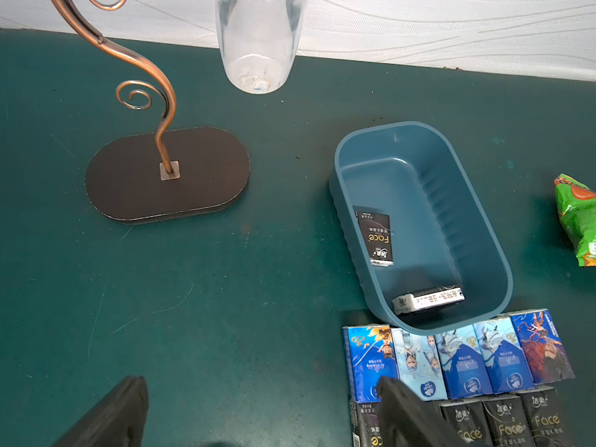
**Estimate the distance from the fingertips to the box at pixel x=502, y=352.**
36.8 centimetres

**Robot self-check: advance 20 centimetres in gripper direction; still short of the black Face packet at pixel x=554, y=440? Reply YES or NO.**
NO

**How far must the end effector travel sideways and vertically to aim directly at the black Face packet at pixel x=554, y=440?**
32.6 centimetres to the right, then 24.0 centimetres down

